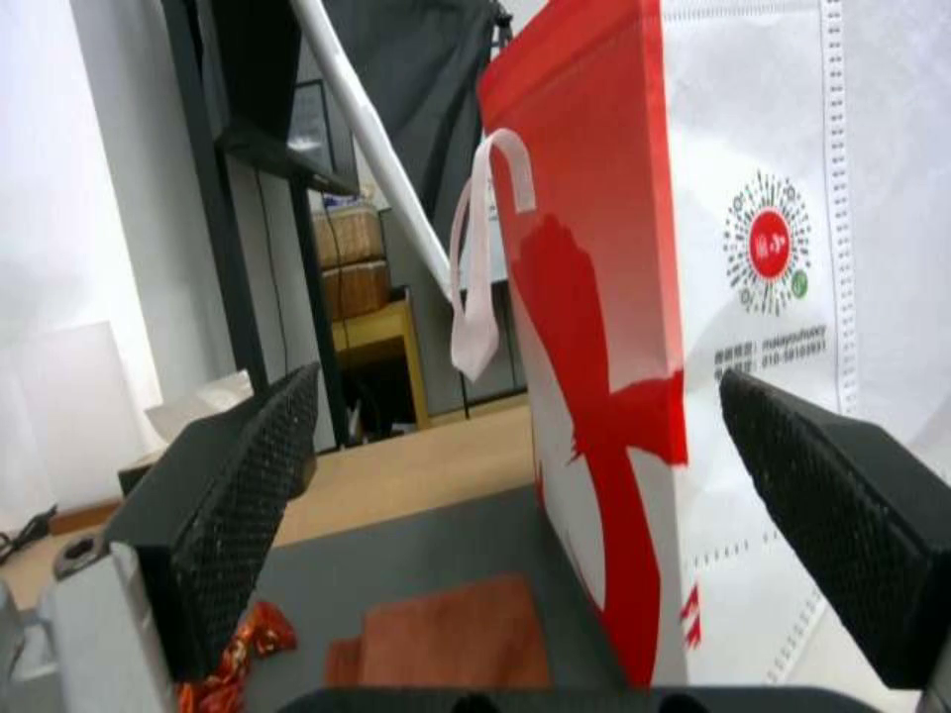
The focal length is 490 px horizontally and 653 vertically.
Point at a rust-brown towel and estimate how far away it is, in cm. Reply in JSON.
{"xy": [474, 635], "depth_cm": 34.0}
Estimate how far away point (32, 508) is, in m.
0.800
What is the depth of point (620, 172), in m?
0.204
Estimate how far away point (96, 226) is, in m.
0.739
